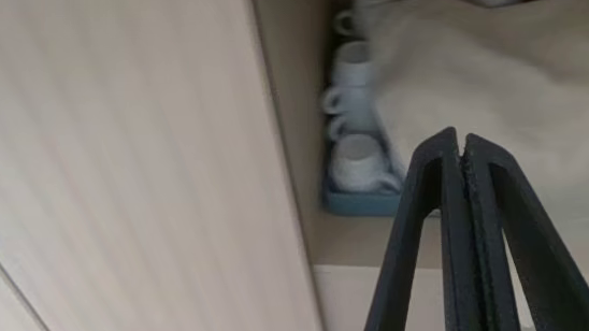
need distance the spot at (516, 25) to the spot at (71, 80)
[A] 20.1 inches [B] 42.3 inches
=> A
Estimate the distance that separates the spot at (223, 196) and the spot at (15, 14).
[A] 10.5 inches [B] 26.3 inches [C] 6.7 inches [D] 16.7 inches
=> A
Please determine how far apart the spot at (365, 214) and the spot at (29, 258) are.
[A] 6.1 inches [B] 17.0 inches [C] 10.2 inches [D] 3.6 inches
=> B
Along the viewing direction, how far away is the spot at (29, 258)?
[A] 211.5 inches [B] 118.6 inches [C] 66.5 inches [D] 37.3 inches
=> D
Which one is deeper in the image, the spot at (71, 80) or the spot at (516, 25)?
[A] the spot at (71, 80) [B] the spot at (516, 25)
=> B
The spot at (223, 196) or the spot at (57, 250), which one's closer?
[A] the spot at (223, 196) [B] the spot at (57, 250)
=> A
